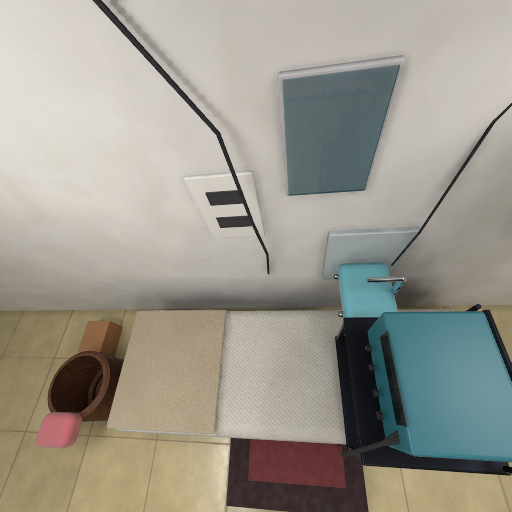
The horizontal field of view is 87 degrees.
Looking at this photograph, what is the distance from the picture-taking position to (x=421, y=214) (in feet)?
4.266

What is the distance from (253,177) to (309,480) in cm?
205.7

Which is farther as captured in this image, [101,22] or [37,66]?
[37,66]

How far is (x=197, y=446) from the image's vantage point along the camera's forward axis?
2074 mm

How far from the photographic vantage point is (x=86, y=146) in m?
1.031

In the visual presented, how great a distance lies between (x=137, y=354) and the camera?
6.149 ft

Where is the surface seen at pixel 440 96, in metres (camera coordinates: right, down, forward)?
(0.564, -0.487, 0.822)

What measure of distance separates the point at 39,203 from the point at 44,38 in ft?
2.804

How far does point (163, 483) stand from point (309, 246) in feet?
6.709

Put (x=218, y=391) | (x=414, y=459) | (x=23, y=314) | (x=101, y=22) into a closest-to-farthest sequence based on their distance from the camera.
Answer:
(x=101, y=22)
(x=414, y=459)
(x=218, y=391)
(x=23, y=314)

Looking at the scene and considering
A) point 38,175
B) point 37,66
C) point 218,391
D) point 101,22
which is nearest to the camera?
point 101,22

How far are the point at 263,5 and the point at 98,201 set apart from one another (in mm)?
1077

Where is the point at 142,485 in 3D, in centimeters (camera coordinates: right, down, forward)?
(-84.4, 170.7, 200.0)

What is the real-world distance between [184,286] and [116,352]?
1.059 m

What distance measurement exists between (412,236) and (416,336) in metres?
0.594

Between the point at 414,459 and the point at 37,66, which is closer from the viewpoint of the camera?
the point at 37,66

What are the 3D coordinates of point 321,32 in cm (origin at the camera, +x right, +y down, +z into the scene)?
(16.9, -57.8, 69.5)

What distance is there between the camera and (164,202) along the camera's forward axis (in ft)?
4.249

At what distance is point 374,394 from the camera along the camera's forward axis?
1.111 m

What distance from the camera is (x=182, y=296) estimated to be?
2377mm

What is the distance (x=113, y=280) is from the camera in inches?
83.83

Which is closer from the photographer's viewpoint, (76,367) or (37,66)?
(37,66)

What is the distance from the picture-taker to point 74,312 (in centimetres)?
282.7
